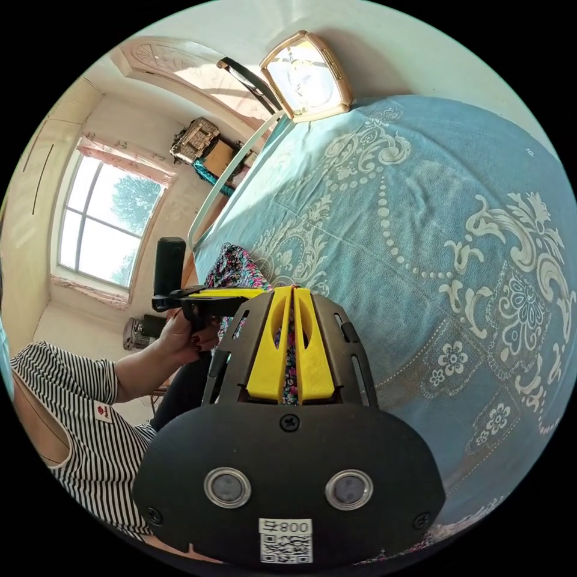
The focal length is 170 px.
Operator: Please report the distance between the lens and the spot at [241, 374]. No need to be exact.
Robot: 0.06 meters.
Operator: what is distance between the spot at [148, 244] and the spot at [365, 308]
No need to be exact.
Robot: 3.15 meters.
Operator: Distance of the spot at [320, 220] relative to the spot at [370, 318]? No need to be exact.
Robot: 0.14 meters.
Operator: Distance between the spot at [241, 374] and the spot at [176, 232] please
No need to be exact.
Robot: 3.09 meters.
